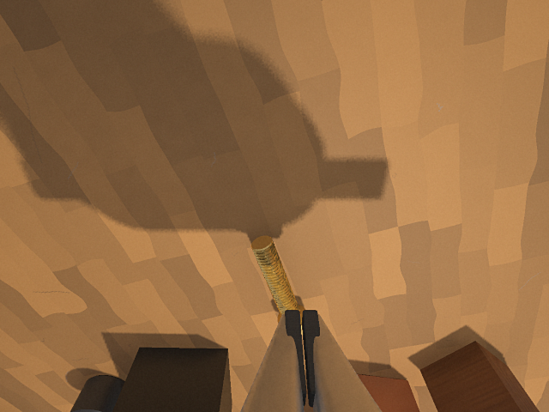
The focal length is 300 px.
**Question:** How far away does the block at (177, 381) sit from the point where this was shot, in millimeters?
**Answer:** About 159 millimeters

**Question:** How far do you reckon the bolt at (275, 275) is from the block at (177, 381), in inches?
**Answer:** About 3 inches

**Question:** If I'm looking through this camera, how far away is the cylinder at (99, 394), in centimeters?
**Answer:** About 18 centimeters

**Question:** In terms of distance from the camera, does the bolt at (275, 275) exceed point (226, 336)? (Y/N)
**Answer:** N

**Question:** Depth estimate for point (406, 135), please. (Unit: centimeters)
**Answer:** About 11 centimeters

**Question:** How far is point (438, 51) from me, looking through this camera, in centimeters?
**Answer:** About 10 centimeters

